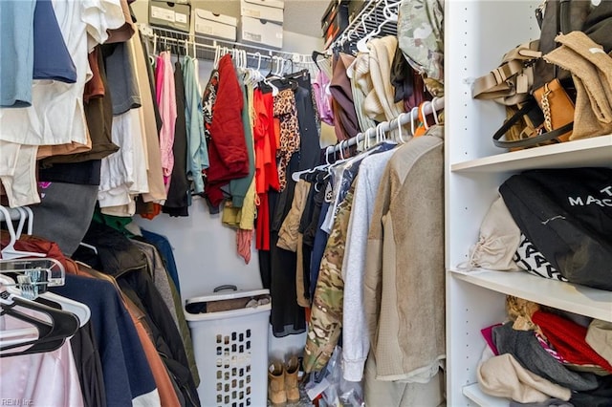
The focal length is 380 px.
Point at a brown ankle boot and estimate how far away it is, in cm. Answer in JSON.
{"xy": [292, 380], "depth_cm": 252.4}
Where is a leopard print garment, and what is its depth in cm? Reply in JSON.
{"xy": [286, 131], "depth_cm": 239.9}
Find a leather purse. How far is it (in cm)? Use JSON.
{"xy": [555, 107], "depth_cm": 108.1}
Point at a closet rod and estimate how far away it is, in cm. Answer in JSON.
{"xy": [220, 42], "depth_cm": 242.7}
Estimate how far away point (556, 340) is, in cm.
112.7
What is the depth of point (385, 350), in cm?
125.5
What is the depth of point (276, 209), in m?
2.482
